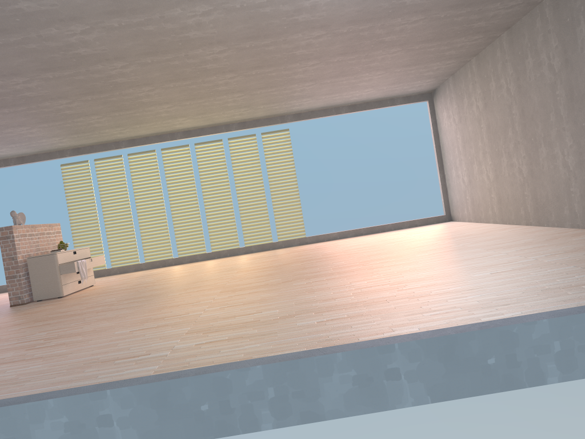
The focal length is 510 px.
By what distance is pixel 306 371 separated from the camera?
1.83m

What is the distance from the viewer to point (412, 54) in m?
6.73

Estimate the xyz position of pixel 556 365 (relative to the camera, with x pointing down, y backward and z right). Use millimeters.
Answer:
(530, -1841, 960)

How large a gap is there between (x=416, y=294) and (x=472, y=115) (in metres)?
5.34

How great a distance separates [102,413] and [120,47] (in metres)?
3.93

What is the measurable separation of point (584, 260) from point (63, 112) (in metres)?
6.35

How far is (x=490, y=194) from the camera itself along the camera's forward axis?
7611 millimetres

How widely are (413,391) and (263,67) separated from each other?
5.11 metres

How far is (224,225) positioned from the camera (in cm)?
962

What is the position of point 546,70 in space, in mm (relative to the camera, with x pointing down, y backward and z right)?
(-1637, -5573, 2793)

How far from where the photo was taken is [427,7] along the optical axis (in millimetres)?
5082

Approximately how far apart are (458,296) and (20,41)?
409 cm

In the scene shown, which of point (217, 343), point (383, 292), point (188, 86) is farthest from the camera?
point (188, 86)

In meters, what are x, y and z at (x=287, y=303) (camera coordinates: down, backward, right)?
(0.62, -3.76, -0.04)

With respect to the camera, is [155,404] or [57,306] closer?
[155,404]

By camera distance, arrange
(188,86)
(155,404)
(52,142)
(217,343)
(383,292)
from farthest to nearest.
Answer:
(52,142) > (188,86) > (383,292) > (217,343) > (155,404)

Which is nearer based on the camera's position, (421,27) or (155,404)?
(155,404)

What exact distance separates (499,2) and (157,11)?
3.48 m

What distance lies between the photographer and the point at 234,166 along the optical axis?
31.5 ft

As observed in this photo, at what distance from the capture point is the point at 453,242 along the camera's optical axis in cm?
606

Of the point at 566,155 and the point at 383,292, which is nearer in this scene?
the point at 383,292

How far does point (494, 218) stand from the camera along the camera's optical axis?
25.0ft

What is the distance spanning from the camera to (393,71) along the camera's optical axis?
7464mm
